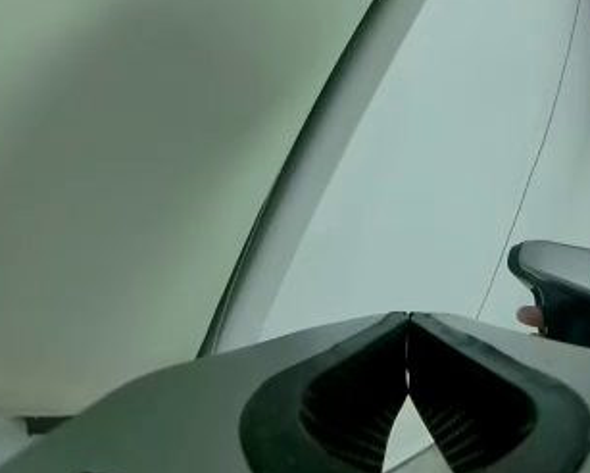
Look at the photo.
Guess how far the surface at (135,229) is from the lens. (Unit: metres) Roughly 0.452 metres.
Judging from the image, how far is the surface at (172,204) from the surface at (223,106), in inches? I'd say 6.5 inches.
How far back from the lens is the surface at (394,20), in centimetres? That's 41.8 centimetres.
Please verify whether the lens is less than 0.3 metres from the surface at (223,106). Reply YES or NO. NO
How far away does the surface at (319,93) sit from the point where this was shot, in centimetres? About 50.8 centimetres from the camera.
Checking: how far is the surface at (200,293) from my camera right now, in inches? It's roughly 21.6 inches from the lens.
